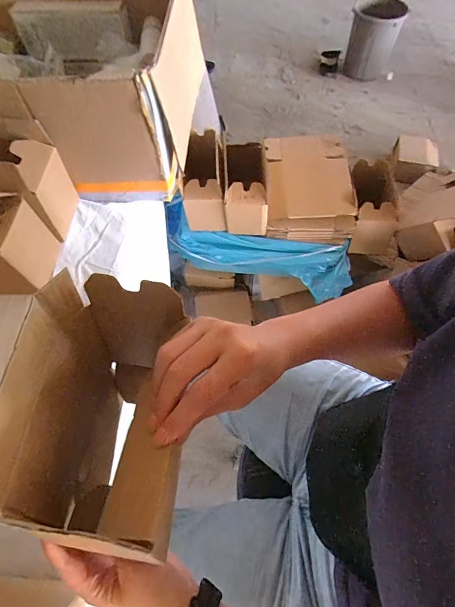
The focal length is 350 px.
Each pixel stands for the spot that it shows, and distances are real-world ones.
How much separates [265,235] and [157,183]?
35.1 centimetres

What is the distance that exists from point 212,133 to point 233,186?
0.469ft

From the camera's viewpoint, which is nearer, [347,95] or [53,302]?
[53,302]

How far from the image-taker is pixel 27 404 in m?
0.24

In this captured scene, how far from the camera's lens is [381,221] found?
84.2cm

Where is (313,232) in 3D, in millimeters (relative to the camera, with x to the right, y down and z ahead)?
(206, -173, 846)

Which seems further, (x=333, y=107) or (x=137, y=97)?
(x=333, y=107)

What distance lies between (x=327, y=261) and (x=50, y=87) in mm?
683

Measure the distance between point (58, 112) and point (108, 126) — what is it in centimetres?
6.4

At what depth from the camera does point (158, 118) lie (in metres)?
0.49

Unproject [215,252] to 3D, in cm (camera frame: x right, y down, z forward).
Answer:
(-3.2, -13.5, 91.2)

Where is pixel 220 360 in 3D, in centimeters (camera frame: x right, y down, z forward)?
(-0.5, 3.9, 23.7)

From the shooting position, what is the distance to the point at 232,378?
23.7 cm

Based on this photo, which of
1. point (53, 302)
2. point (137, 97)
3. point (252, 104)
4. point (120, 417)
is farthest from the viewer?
point (252, 104)

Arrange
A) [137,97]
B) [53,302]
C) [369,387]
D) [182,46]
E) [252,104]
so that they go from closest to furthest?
[53,302] < [137,97] < [369,387] < [182,46] < [252,104]

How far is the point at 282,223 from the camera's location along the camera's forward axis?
0.82 m

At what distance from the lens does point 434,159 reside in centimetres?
150.0

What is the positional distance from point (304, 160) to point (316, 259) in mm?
246

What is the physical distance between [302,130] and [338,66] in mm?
609

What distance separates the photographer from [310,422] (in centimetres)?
52.5

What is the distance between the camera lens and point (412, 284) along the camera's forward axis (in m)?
0.36

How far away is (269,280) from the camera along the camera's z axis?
3.600 feet

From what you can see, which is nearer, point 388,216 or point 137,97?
point 137,97
